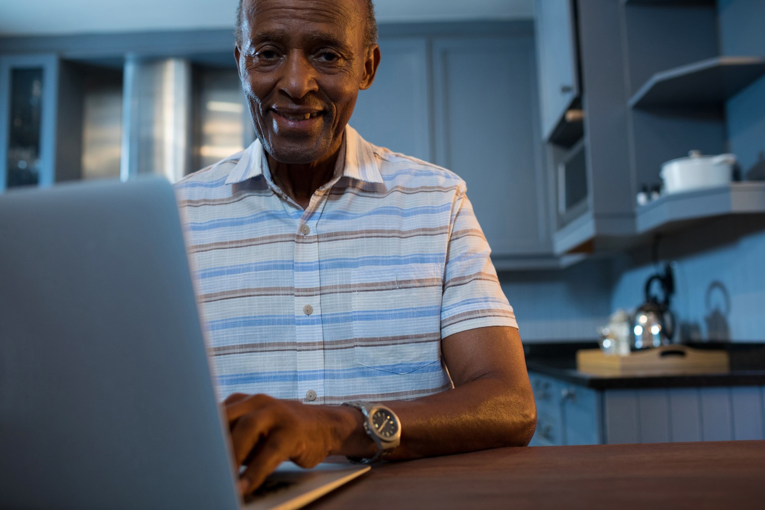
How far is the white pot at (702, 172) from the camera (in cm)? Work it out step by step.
Edge pixels: (659, 174), (735, 162)
Actual span: about 22.6 cm
Span in the image = sqrt((735 - 659)^2 + (174 - 162)^2) = 77 px
Focal length: about 690 px
Depth = focal length * actual span / span in the image = 690 * 22.6 / 77 = 202.5 cm
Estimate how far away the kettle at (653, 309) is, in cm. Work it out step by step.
Edge pixels: (666, 264), (666, 345)
Actual span: about 26.7 cm
Span in the image = 345 - 264 = 81 px
Depth = focal length * actual span / span in the image = 690 * 26.7 / 81 = 227.4 cm
